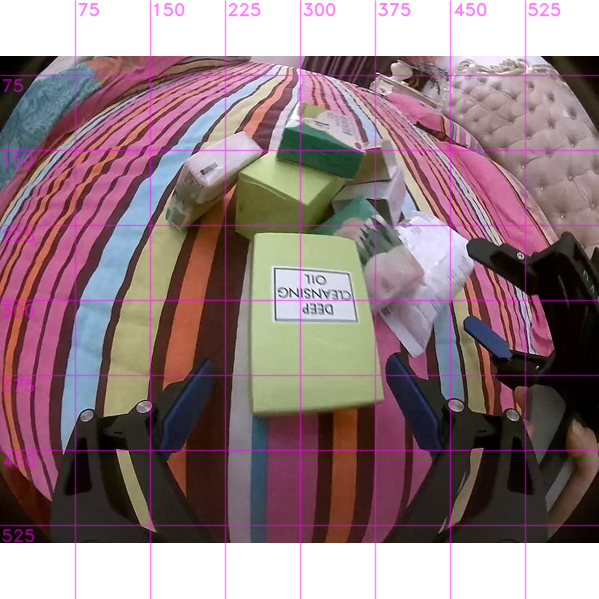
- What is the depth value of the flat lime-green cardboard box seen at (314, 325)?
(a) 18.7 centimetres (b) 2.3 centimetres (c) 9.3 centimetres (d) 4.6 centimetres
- c
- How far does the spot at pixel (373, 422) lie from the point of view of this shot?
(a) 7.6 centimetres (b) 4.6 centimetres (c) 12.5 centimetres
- c
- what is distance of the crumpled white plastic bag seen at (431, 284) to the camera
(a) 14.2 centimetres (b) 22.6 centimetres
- a
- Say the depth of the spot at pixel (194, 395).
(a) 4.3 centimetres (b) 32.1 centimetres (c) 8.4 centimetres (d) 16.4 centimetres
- c
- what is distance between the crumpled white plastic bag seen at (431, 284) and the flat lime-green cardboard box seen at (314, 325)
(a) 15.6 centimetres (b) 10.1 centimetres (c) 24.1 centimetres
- b
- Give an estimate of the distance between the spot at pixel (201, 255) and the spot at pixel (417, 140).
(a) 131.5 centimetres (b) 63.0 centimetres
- b
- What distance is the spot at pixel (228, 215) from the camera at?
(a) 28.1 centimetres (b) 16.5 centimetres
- b
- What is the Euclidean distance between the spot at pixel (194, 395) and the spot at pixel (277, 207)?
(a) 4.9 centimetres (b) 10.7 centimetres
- b
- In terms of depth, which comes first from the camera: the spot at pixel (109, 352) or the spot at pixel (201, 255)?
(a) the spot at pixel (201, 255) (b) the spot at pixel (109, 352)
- b
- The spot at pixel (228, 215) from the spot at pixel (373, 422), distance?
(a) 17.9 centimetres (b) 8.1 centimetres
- a
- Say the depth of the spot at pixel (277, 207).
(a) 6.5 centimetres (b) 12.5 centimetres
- b
